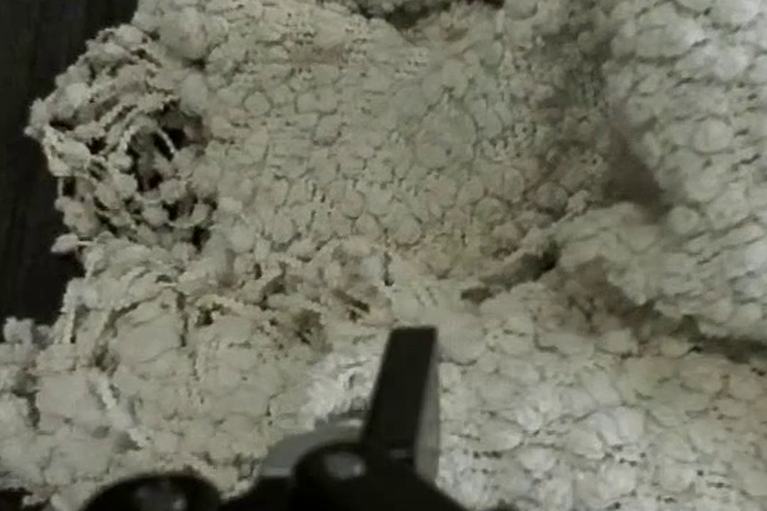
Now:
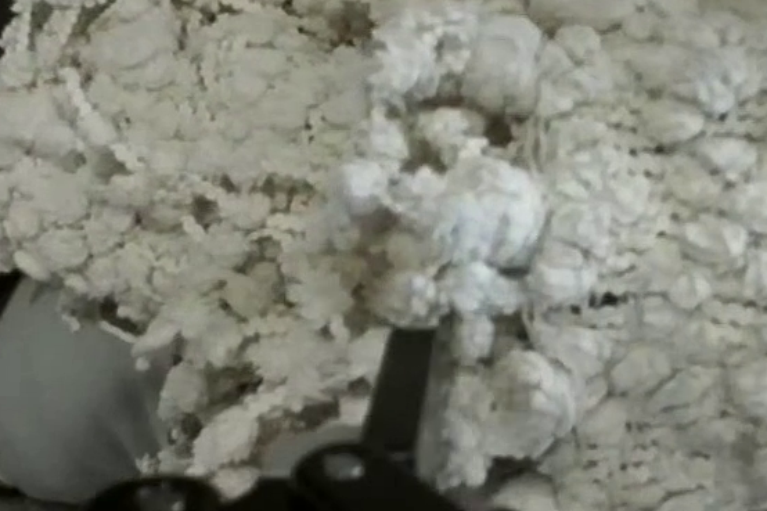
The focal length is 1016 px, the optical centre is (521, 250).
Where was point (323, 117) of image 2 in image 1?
[279, 406]
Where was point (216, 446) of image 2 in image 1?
out of view
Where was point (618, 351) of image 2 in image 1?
out of view
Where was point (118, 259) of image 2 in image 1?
hidden
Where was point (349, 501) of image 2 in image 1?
on the gripper
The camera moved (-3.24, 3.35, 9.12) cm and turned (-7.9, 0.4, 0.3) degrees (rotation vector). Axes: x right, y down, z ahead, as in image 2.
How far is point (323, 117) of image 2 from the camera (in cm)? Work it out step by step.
Same point in image 1: (279, 406)
Lens distortion: small
Without the rotation = (279, 406) rotated by (7.9, -0.4, -0.3) degrees = (275, 266)
Shift in y = 266 - 117 = 149 px
Pixels from centre = 266 - 250 = 16 px
Depth = (focal length * move down - pixels from centre * move ahead) / shift = (1016 * 3.35 - 16 * 9.12) / 149 = (3403.6 - 145.92) / 149 = 3257.68 / 149 = 21.9 cm
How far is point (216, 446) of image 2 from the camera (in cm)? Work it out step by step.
Same point in image 1: out of view, so can't triangulate
Estimated depth ≈ 19.7 cm
